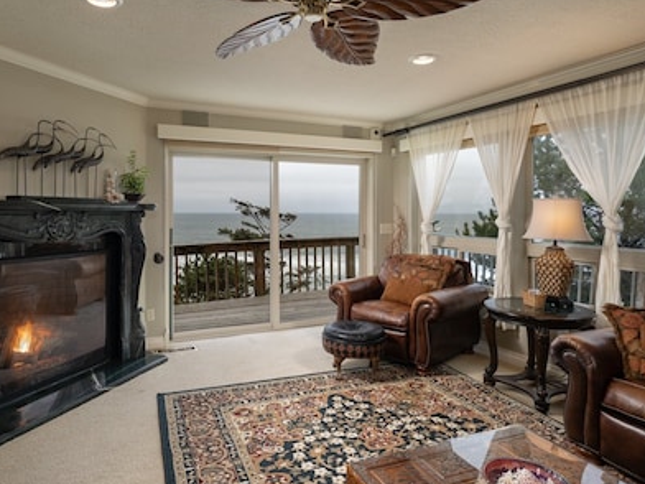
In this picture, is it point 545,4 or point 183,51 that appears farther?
point 183,51

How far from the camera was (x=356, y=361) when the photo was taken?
3.81m

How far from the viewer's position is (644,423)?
218cm

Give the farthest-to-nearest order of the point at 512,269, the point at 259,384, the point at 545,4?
the point at 512,269 > the point at 259,384 > the point at 545,4

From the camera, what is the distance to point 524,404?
305 cm

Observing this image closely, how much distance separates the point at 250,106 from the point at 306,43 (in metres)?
1.65

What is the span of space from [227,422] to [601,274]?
8.93 ft

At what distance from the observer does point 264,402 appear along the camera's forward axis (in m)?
2.91

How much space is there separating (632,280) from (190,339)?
3746 mm

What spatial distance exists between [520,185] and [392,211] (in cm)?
167

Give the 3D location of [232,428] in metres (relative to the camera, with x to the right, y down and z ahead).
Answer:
(-0.55, 1.11, 2.56)

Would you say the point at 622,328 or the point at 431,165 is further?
the point at 431,165

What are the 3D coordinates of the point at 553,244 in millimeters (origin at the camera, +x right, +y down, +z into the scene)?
(1740, 3, 3368)

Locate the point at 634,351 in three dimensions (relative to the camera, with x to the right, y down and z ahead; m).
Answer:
(1.58, 0.55, 2.34)

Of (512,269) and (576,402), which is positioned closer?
(576,402)

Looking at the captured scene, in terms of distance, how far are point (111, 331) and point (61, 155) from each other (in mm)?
1524

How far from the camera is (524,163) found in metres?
3.77

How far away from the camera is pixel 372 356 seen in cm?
332

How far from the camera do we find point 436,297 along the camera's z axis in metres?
3.43

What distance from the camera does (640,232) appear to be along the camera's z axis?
3111 millimetres

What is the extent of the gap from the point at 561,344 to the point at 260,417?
5.96 ft

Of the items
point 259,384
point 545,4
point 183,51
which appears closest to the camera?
point 545,4

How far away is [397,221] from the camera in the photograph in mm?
5140
